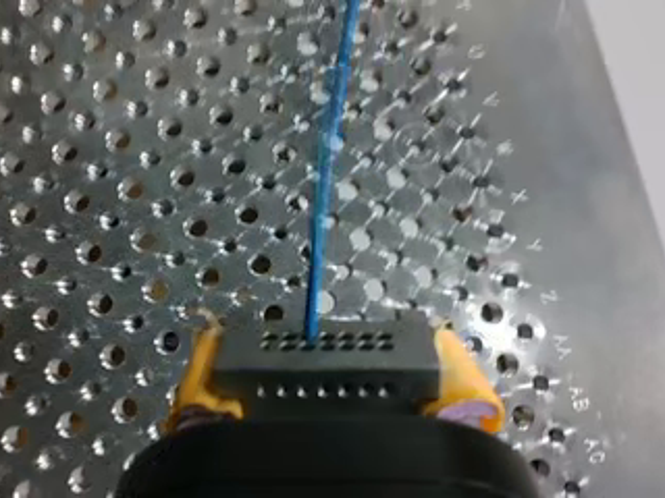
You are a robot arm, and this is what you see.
[request] Quick one: depth of the spot at (x=566, y=46)?
[reply] It's roughly 25.5 centimetres from the lens.
[request] If you measured straight from the spot at (x=512, y=376) to the spot at (x=267, y=181) with a ruler, what would you get?
[reply] About 11.8 centimetres, straight-line.
[request] How far is the spot at (x=528, y=312) from where the picture was taken?
[reply] Around 23.9 centimetres.
